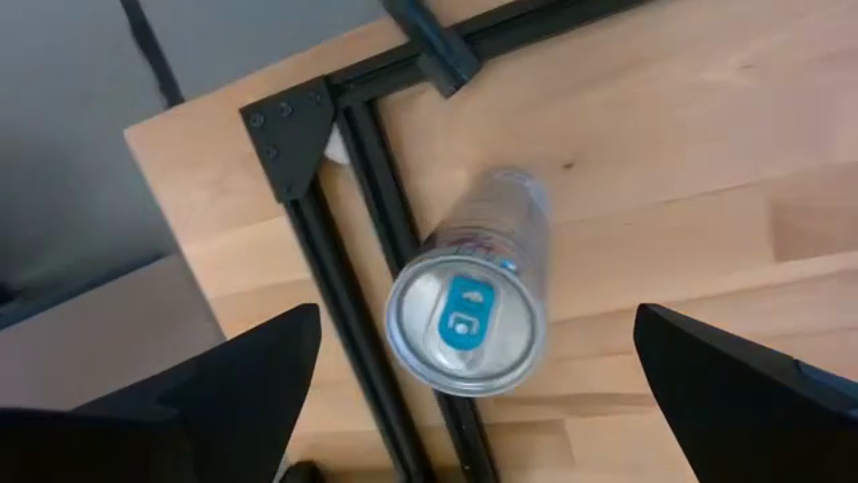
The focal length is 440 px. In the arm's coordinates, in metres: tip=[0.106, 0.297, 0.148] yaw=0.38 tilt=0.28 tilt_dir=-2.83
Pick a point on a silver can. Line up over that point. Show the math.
Silver can: pixel (465, 303)
Spot straight below the gripper: (489, 282)
Gap right in the image ≈ -0.007 m
Gap up in the image ≈ -0.007 m
Image right, in the arm's axes = (cos(yaw), sin(yaw)) = (cos(0.38), sin(0.38)) = (0.929, 0.371)
Image up, in the arm's axes = (-sin(yaw), cos(yaw)) = (-0.371, 0.929)
Move = gap right * image right + gap up * image up = -0.007 * (0.929, 0.371) + (-0.007) * (-0.371, 0.929) = (-0.004, -0.009) m
Goal = tip + move = (0.106, 0.297) + (-0.004, -0.009) = (0.102, 0.288) m
Distance to move = sqrt((-0.004)^2 + (-0.009)^2) = 0.010 m
Lined up before the move (within 0.02 m)? 0.010 < 0.02, so yes
